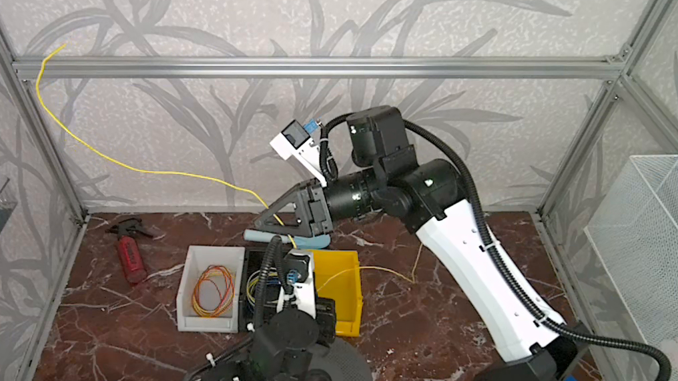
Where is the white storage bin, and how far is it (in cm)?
(211, 288), 101.5 cm
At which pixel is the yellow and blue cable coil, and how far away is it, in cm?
(273, 284), 108.1 cm
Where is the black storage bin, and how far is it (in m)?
(253, 259), 1.043 m
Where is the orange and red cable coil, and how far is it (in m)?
(212, 294), 1.013 m
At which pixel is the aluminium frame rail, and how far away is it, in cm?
(592, 69), 97.2 cm
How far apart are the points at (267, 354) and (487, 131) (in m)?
0.843
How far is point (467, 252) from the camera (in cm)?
54.2
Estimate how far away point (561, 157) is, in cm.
116.4
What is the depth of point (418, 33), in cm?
94.1
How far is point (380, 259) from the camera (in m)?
1.149
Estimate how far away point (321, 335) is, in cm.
69.2
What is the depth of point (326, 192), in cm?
63.6
